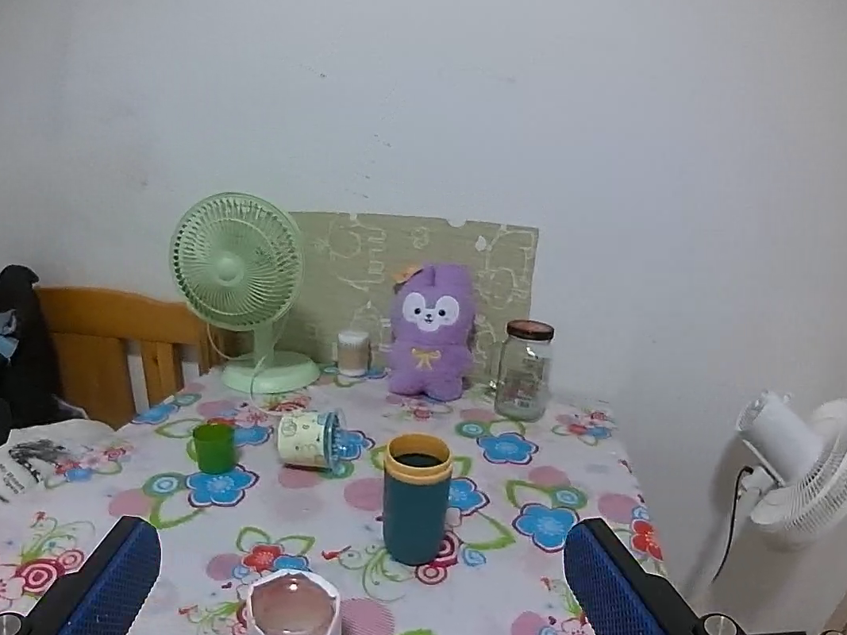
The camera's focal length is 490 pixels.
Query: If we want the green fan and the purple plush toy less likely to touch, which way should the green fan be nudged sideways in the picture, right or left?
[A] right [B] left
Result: B
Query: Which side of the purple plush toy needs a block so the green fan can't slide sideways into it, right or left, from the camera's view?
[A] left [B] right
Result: A
